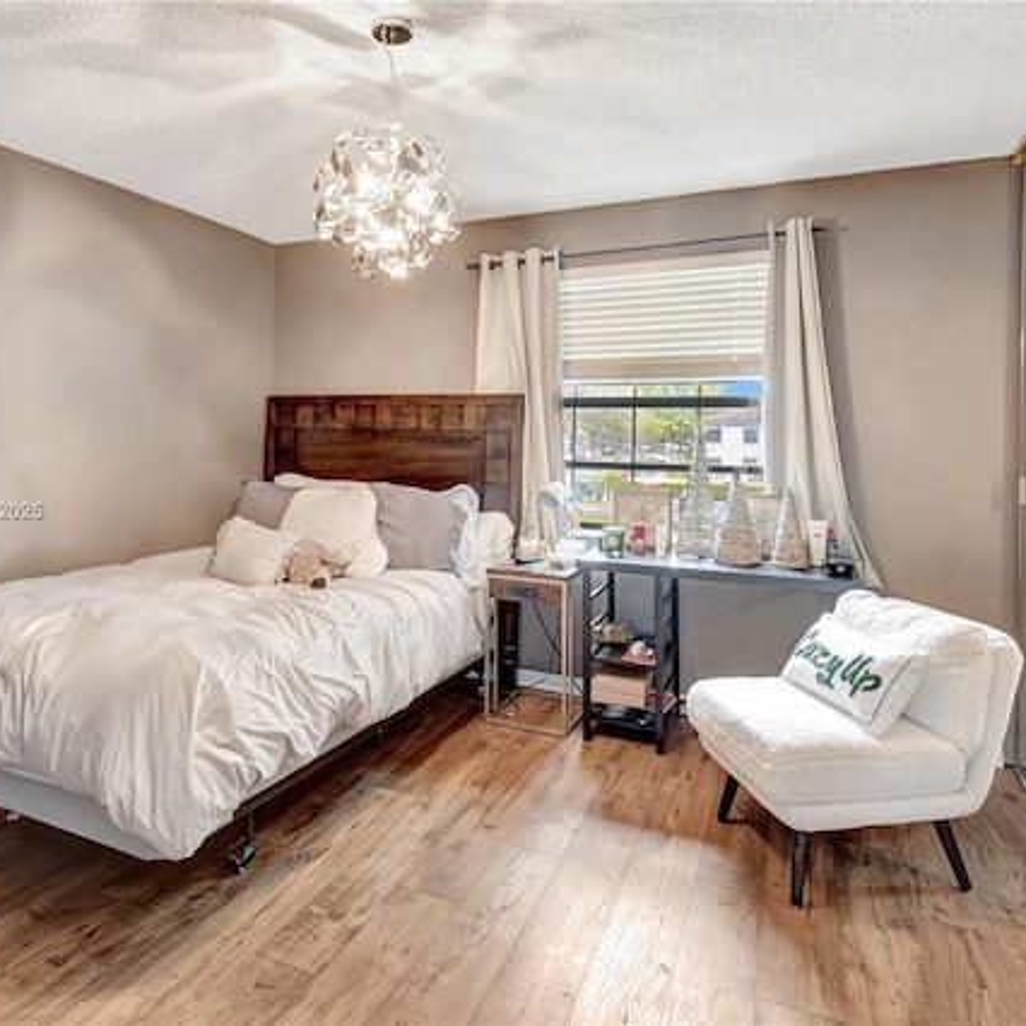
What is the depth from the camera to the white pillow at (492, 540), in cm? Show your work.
Edges: (494, 511), (494, 567)
True size parallel to the image plane ≈ 28.6 cm
Size in the image = 567 - 511 = 56 px
Focal length ≈ 710 px
Distance from the camera = focal length * true size / size in the image = 710 * 28.6 / 56 = 362.6 cm
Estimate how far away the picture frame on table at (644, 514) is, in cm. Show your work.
Edges: (656, 486), (656, 554)
True size parallel to the image plane ≈ 31.8 cm
Size in the image = 554 - 486 = 68 px
Distance from the camera = focal length * true size / size in the image = 710 * 31.8 / 68 = 332.0 cm
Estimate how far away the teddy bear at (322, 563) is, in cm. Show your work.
Edges: (287, 556), (344, 572)
True size parallel to the image plane ≈ 25.1 cm
Size in the image = sqrt((344 - 287)^2 + (572 - 556)^2) = 59 px
Distance from the camera = focal length * true size / size in the image = 710 * 25.1 / 59 = 302.1 cm
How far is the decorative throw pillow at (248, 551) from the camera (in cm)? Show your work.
Edges: (214, 540), (287, 565)
True size parallel to the image plane ≈ 32.2 cm
Size in the image = sqrt((287 - 214)^2 + (565 - 540)^2) = 77 px
Distance from the camera = focal length * true size / size in the image = 710 * 32.2 / 77 = 296.9 cm
